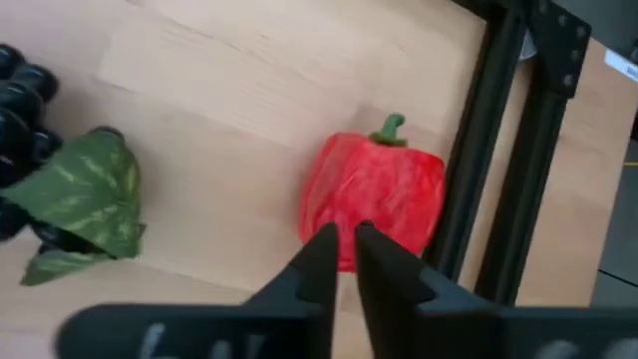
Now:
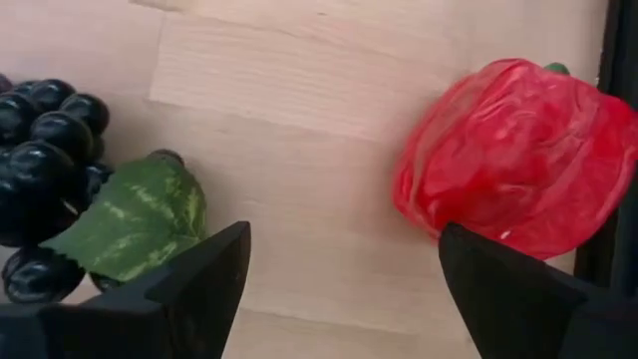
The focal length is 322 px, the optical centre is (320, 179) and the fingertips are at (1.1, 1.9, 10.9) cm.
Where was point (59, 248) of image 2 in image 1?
[12, 199]
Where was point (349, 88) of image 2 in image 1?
[275, 101]
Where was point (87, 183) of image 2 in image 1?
[33, 145]
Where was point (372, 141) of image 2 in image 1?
[288, 146]
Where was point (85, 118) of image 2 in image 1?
[37, 88]
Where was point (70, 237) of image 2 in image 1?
[23, 191]
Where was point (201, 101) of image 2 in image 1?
[147, 88]
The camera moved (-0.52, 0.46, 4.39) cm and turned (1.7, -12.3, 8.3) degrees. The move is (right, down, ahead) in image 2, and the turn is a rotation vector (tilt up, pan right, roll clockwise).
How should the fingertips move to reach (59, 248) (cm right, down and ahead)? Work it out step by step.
In image 1: (12, 199)
Lens distortion: small
With the camera's turn undone = (12, 199) rotated by (-1.7, 12.3, -8.3) degrees = (128, 238)
Disparity in x = 128 - 59 = 69 px
Pixels from centre = 128 - 320 = -192 px
Depth = (focal length * move right - pixels from centre * move ahead) / disparity = (322 * (-0.52) - (-192) * 4.39) / 69 = (-167.44 - (-842.88)) / 69 = 675.44 / 69 = 9.8 cm
Right of the camera ~ -8.1 cm
Down from the camera ~ 2.1 cm
From the fingertips = (right, down, depth) - fingertips = (-8.1, 2.1, 9.8) - (1.1, 1.9, 10.9) = (-9.2, 0.2, -1.1) cm
Between the fingers? no
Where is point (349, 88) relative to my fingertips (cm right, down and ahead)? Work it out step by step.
In image 1: (275, 101)
Lens distortion: small
With the camera's turn undone = (275, 101) rotated by (-1.7, 12.3, -8.3) degrees = (334, 114)
Disparity in y = 114 - 88 = 26 px
Pixels from centre = 114 - 179 = -65 px
Depth = (focal length * move down - pixels from centre * move ahead) / disparity = (322 * 0.46 - (-65) * 4.39) / 26 = (148.12 - (-285.35)) / 26 = 433.47 / 26 = 16.7 cm
Right of the camera = (x - centre x) * depth / focal length = (349 - 320) * 16.7 / 322 = 1.5 cm
Down from the camera = (y - centre y) * depth / focal length = (88 - 179) * 16.7 / 322 = -4.7 cm
From the fingertips = (right, down, depth) - fingertips = (1.5, -4.7, 16.7) - (1.1, 1.9, 10.9) = (0.4, -6.6, 5.8) cm
Between the fingers? no
